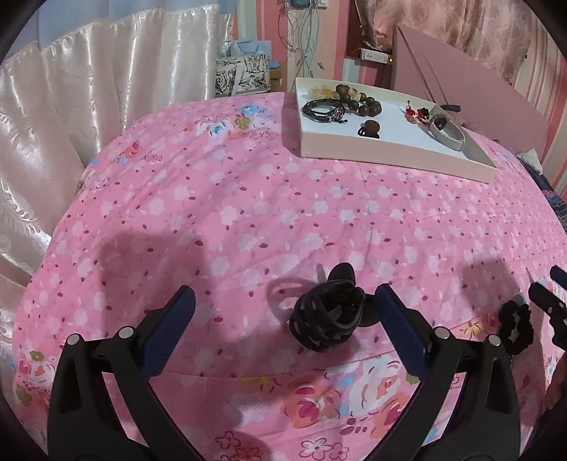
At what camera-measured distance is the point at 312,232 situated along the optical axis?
17.7 cm

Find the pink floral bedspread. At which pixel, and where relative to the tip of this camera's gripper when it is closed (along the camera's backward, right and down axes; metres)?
(248, 212), offset (-0.056, -0.030, -0.046)

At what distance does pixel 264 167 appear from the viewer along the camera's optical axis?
0.734 ft

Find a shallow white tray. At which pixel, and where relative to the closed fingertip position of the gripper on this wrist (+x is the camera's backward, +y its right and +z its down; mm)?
(389, 149), offset (-89, 123, -123)

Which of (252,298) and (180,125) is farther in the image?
(180,125)

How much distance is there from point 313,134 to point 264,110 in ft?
0.456

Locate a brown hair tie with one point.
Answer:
[370, 127]

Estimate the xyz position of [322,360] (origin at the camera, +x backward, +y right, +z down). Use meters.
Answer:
(-0.116, 0.024, 0.084)

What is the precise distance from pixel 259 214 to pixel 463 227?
8.70 inches

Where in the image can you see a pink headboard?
[478,88]

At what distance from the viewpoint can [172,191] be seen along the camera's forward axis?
0.629 feet

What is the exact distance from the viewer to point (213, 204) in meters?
0.189

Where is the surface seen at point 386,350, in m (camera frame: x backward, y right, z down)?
(-0.117, 0.069, 0.083)

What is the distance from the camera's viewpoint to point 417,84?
78.5 centimetres

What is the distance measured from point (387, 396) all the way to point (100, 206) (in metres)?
0.318

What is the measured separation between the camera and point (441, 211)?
19.6 centimetres

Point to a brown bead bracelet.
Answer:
[358,99]

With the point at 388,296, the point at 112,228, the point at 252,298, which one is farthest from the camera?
the point at 112,228

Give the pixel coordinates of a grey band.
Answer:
[446,131]

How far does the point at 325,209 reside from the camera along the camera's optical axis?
0.635 feet

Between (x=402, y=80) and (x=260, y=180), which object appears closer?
(x=260, y=180)

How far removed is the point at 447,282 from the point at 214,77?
654 millimetres

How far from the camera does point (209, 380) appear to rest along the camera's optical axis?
0.105 metres
